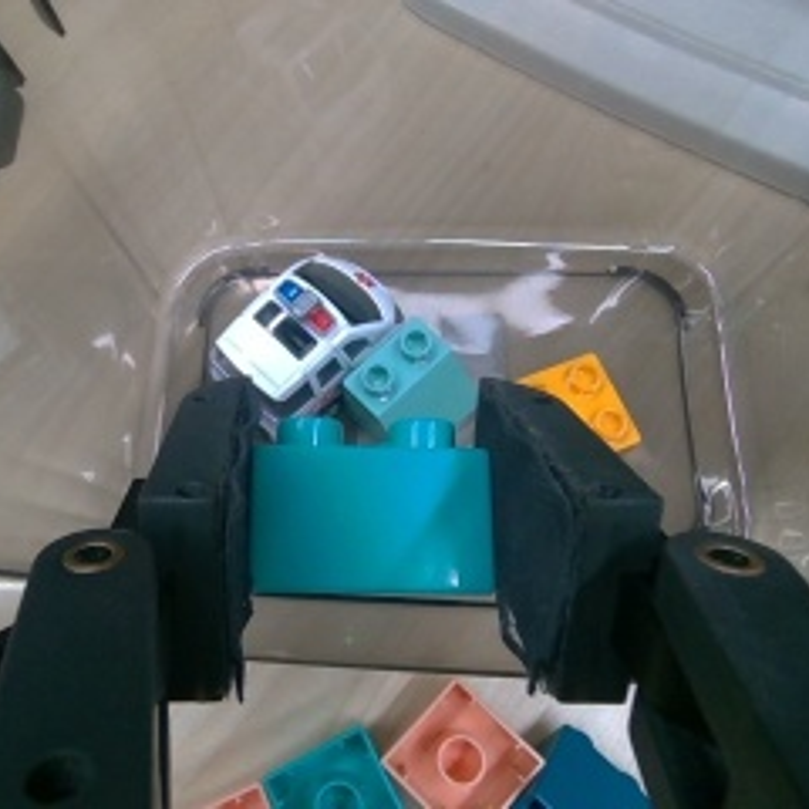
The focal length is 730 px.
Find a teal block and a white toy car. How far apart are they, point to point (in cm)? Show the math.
Teal block: at (409, 382), depth ~ 22.2 cm
White toy car: at (301, 335), depth ~ 22.2 cm
Offset across the image ~ 3.6 cm
Depth offset = 22.2 - 22.2 = 0.0 cm
Total distance = sqrt(offset across the image**2 + depth offset**2) = sqrt(3.6**2 + 0.0**2) = 3.6 cm
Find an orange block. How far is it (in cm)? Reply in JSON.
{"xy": [574, 379], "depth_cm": 22.6}
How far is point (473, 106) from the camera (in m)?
0.292
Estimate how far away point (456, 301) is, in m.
0.263
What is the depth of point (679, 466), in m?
0.238
